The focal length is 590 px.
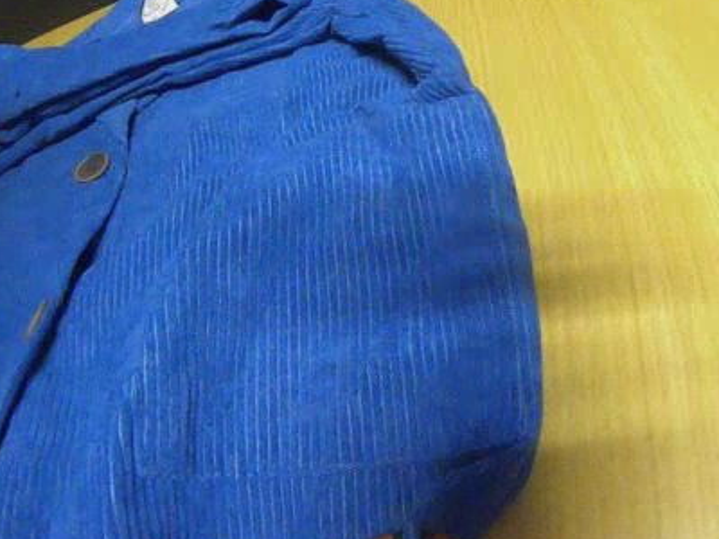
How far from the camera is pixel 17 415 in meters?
0.195

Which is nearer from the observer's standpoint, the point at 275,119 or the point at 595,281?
the point at 595,281

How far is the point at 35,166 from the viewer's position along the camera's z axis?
0.330 metres

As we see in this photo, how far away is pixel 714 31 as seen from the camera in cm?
24.8

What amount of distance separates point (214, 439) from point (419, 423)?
6.4 centimetres

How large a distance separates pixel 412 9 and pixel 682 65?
145 millimetres

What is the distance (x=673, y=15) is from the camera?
26.5 centimetres

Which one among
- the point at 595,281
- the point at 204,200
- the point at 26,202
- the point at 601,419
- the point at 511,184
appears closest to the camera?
the point at 601,419

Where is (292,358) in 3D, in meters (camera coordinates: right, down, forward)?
(-0.022, 0.032, 0.178)

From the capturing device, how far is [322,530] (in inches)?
5.55

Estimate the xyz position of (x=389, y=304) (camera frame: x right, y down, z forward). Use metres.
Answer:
(0.009, 0.013, 0.183)

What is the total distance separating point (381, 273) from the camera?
0.623 feet

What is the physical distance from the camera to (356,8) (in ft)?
0.998

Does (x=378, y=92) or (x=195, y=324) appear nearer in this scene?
(x=195, y=324)

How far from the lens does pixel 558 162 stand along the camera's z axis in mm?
210

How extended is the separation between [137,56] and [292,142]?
160 millimetres

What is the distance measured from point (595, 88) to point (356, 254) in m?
0.144

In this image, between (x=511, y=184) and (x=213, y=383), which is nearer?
(x=213, y=383)

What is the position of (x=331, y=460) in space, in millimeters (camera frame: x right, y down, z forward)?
(-8, 61, 153)

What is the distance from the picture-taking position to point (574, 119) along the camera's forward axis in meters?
0.224

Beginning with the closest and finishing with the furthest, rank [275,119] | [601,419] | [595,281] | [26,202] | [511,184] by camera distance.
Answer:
[601,419]
[595,281]
[511,184]
[275,119]
[26,202]

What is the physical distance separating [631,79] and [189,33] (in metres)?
0.259
